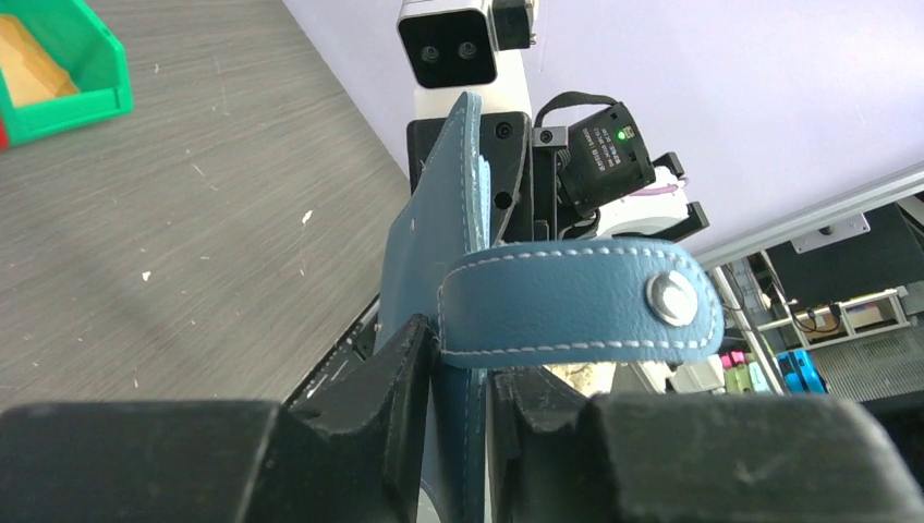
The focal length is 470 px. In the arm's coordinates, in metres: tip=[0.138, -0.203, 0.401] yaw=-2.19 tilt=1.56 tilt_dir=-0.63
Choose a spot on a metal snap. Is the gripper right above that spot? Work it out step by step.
Metal snap: at (672, 299)
Spot straight below the gripper: (60, 501)
Gap right in the image: about -0.024 m, ignoring height (the point only appears right of the landing spot because of the viewpoint)
Gap up in the image: about -0.035 m, ignoring height (the point only appears above the landing spot because of the viewpoint)
Image right, in the arm's axes = (cos(yaw), sin(yaw)) = (cos(-2.19), sin(-2.19)) = (-0.580, -0.814)
Image up, in the arm's axes = (-sin(yaw), cos(yaw)) = (0.814, -0.580)
Move = gap right * image right + gap up * image up = -0.024 * (-0.580, -0.814) + (-0.035) * (0.814, -0.580) = (-0.015, 0.040) m
New position = tip + move = (0.138, -0.203) + (-0.015, 0.040) = (0.123, -0.163) m
Distance to move = sqrt((-0.015)^2 + 0.040^2) = 0.043 m
Lined up (within 0.02 m)? 0.043 >= 0.02, so no
